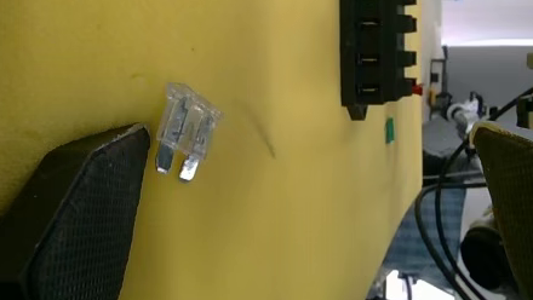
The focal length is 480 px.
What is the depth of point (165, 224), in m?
0.101
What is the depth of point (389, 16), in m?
0.234
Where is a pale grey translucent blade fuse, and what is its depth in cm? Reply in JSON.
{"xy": [185, 130], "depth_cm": 10.8}
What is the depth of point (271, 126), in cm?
15.3
